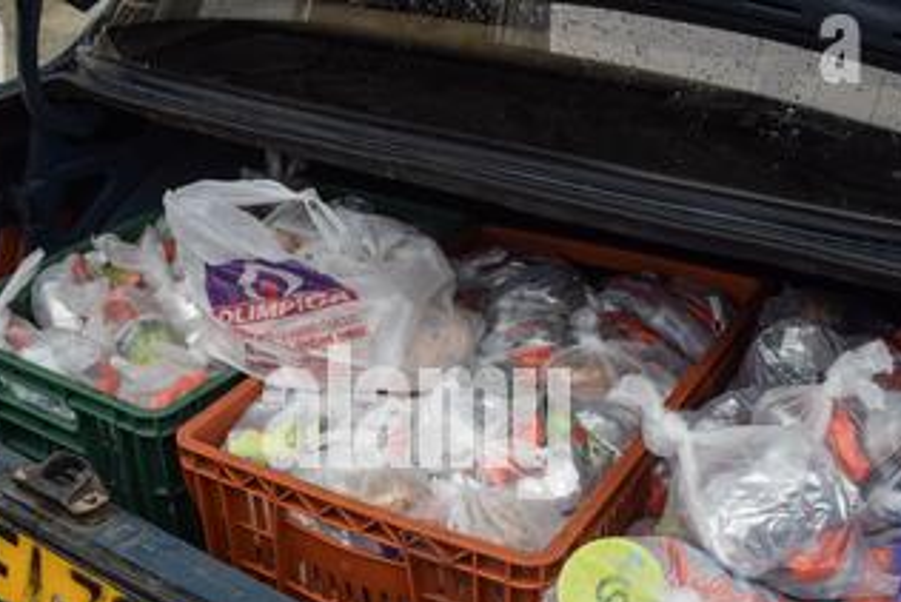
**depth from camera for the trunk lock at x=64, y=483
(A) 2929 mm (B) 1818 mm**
(B)

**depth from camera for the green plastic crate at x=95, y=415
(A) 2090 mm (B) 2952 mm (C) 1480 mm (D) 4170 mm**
(A)

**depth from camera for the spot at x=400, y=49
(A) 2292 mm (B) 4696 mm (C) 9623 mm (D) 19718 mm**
(A)

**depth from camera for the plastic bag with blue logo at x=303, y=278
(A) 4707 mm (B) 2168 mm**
(B)

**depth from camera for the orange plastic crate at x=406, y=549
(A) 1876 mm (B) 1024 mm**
(A)

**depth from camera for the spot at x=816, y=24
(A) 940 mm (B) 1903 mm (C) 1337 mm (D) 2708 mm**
(B)

